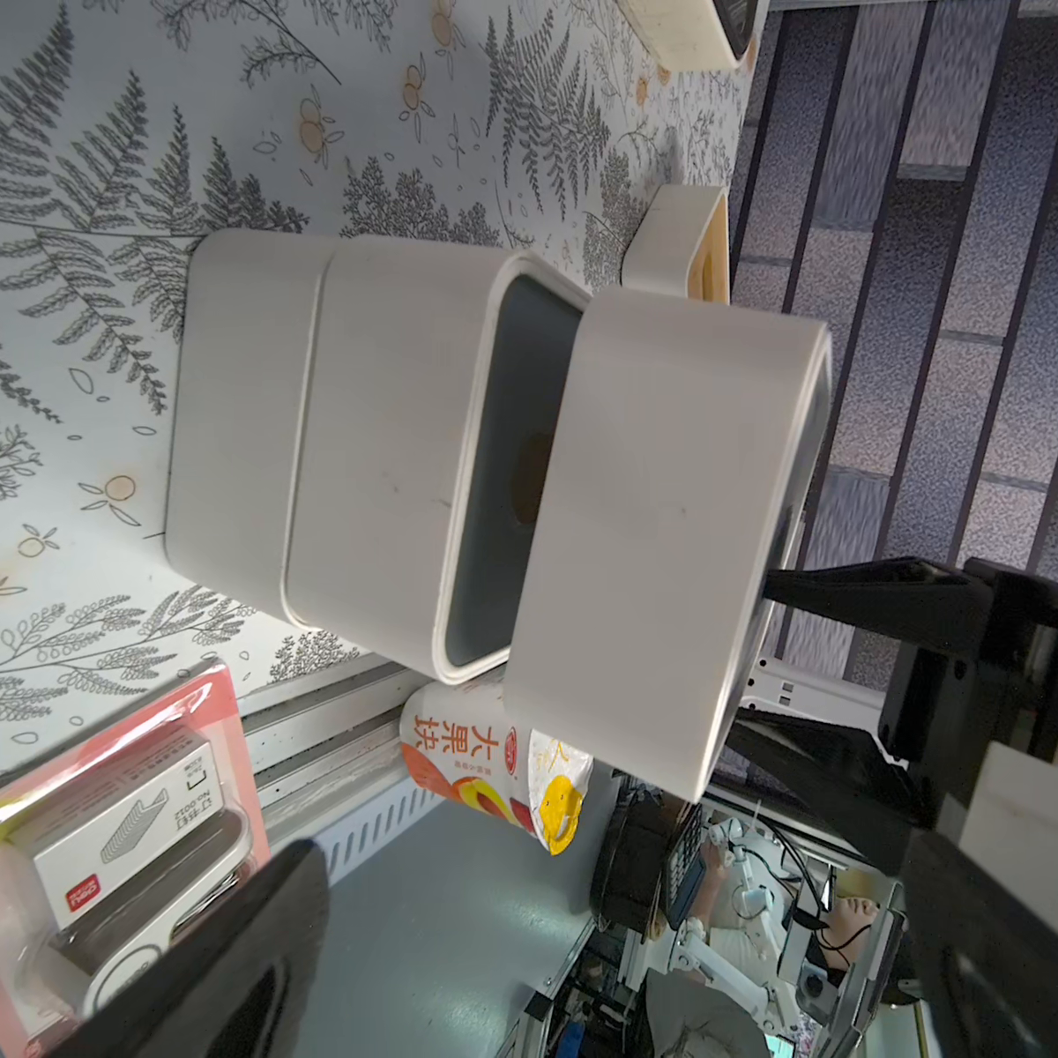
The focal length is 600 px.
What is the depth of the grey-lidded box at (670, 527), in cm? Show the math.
Actual size: about 11.3 cm
Opposite edges: (620, 767), (718, 304)
Size in pixels = sqrt((718 - 620)^2 + (767 - 304)^2) = 473 px
Distance from the camera = focal length * actual size / size in pixels = 600 * 11.3 / 473 = 14.3 cm
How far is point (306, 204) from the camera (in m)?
0.232
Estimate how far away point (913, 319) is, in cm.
75.2
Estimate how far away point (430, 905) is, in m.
0.444
